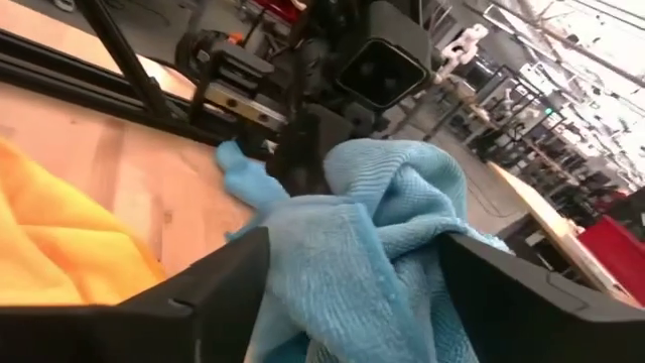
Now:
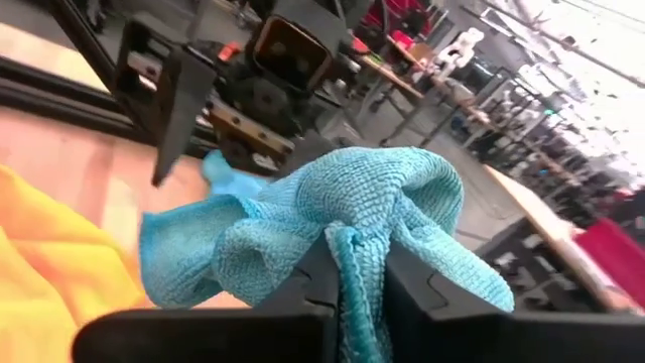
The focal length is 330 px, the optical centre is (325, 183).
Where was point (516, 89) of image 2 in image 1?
[517, 87]
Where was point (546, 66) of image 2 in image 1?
[548, 64]
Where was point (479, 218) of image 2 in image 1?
[478, 215]
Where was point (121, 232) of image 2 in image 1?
[134, 218]
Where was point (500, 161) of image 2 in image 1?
[500, 160]
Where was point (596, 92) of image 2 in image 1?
[597, 91]
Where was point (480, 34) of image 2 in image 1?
[484, 31]
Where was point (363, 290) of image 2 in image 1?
moved
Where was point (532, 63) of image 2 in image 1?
[534, 61]
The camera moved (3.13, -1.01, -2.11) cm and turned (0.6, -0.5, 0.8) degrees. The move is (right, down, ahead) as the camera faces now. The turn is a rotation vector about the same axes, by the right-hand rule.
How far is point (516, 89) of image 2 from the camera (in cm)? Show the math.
Match in image 1: (517, 87)
Lens distortion: small
Corrected for the turn = (517, 87) rotated by (-0.6, 0.5, -0.8) degrees = (519, 88)
Shift in x = 519 − 516 = 3 px, too small to triangulate
Estimated depth ≈ 449.1 cm
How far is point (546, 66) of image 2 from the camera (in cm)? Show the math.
Match in image 1: (548, 64)
Lens distortion: small
Corrected for the turn = (548, 64) rotated by (-0.6, 0.5, -0.8) degrees = (550, 64)
Shift in x = 550 − 546 = 4 px, too small to triangulate
Estimated depth ≈ 428.3 cm
